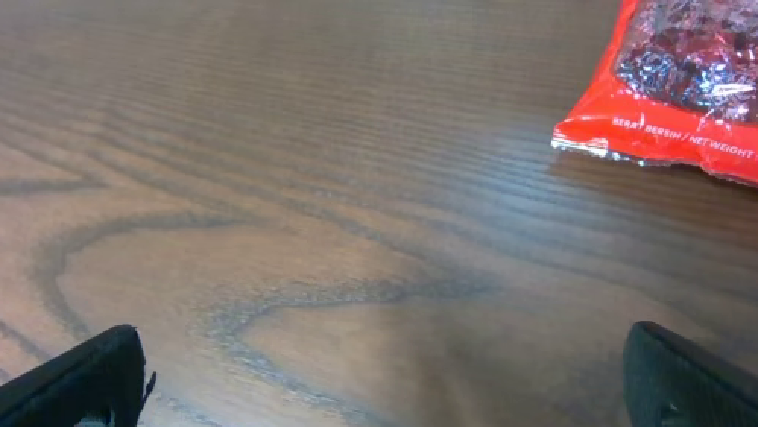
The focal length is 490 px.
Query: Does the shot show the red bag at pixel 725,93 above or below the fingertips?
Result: Above
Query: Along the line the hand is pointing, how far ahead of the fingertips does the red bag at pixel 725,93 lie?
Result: 107 millimetres
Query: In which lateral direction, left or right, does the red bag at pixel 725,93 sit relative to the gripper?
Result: Right
